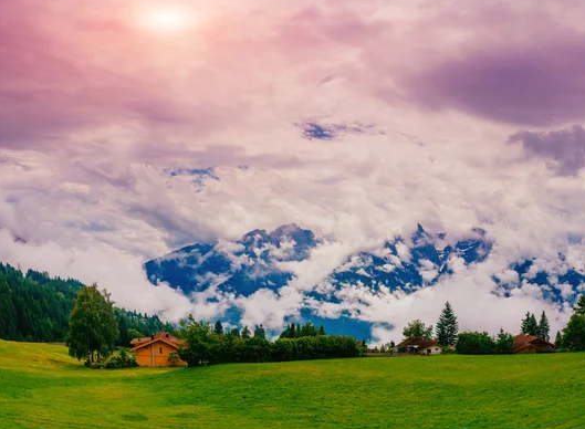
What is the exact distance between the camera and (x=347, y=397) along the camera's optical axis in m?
55.6

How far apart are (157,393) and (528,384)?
39471 mm

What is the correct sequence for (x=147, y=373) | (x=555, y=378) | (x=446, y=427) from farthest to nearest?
1. (x=147, y=373)
2. (x=555, y=378)
3. (x=446, y=427)

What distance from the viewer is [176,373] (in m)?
76.3

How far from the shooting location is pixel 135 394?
192 ft

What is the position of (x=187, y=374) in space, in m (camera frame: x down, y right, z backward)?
(22.04, -14.46, -74.49)

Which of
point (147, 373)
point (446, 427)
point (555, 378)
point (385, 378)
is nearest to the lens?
point (446, 427)

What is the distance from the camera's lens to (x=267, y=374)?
232 feet

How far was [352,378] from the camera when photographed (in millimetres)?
66738

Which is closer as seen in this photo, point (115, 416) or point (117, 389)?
point (115, 416)

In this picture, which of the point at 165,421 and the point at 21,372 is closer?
the point at 165,421

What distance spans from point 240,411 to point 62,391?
18.8 m

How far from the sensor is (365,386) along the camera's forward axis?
61.1 m

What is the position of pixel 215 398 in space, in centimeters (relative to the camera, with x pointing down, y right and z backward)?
(1964, -824, -5760)

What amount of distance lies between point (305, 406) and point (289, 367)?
85.0 ft

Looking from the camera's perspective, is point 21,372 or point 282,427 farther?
point 21,372

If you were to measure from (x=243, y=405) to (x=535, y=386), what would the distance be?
2883cm

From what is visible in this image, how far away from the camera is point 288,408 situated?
5202 cm

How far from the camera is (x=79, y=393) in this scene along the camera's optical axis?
5511cm

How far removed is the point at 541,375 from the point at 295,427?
31.8 meters

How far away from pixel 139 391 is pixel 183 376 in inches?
495

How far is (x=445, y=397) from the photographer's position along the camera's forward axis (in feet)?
174

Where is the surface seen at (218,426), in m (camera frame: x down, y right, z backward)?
(17.30, -6.05, -44.13)
